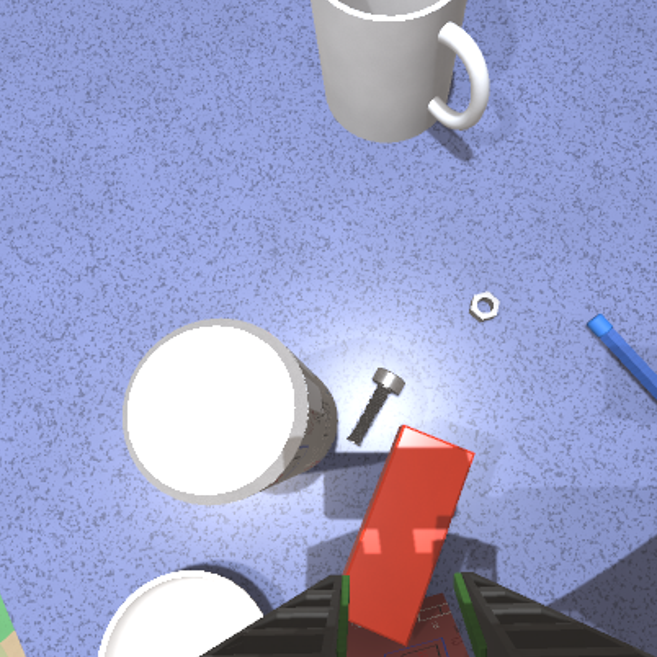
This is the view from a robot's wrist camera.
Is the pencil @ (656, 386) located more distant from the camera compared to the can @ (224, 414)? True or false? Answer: true
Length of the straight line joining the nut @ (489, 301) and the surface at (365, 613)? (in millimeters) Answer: 187
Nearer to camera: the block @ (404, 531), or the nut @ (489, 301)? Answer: block
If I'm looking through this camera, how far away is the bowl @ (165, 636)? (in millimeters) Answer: 250
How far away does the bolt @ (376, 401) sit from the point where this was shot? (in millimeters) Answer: 258
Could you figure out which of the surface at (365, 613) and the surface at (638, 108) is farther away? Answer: surface at (638, 108)
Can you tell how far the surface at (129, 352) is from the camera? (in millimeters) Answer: 298
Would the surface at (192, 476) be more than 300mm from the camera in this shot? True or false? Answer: false
